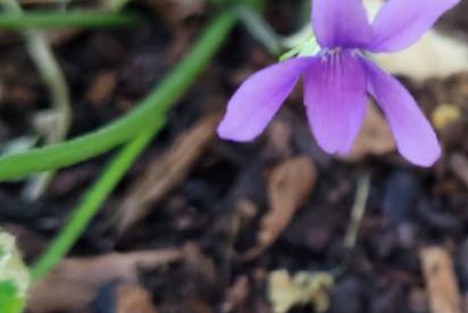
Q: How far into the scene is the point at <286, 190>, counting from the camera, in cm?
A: 17.1
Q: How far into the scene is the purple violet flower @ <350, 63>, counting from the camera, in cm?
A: 13.7
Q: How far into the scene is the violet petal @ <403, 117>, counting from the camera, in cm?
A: 13.4
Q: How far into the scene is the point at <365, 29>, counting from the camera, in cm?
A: 13.1
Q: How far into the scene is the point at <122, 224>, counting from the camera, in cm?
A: 16.6
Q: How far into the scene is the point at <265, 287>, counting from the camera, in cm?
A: 16.5
